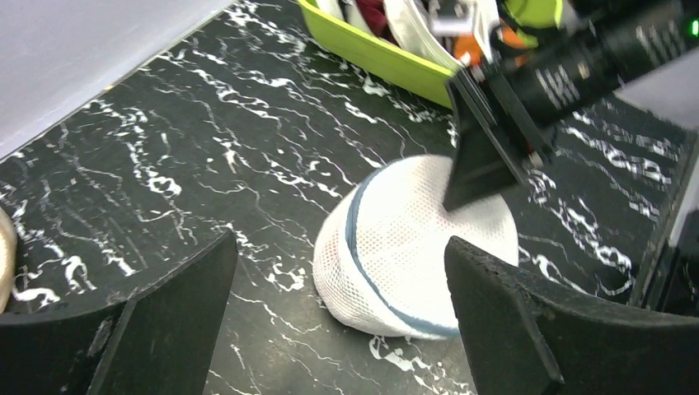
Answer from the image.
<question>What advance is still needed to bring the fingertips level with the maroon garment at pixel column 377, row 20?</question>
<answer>39.4 cm</answer>
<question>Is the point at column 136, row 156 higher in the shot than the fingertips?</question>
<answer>yes</answer>
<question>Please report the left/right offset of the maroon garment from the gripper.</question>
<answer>4.3 cm right</answer>
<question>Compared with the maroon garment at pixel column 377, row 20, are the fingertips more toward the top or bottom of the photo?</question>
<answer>bottom</answer>
